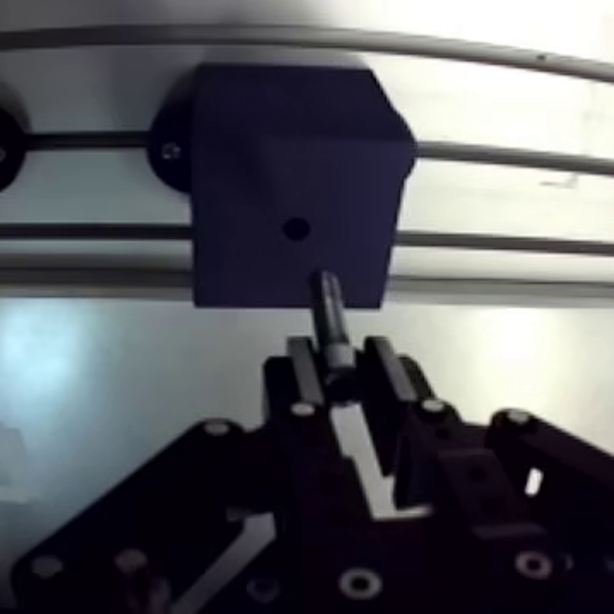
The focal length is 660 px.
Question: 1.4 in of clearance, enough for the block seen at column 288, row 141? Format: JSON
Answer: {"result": false}

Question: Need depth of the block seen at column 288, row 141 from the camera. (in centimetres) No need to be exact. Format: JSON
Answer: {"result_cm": 21}

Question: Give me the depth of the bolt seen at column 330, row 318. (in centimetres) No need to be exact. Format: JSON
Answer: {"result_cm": 19}

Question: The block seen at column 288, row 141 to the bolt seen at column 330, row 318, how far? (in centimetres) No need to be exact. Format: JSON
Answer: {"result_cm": 6}

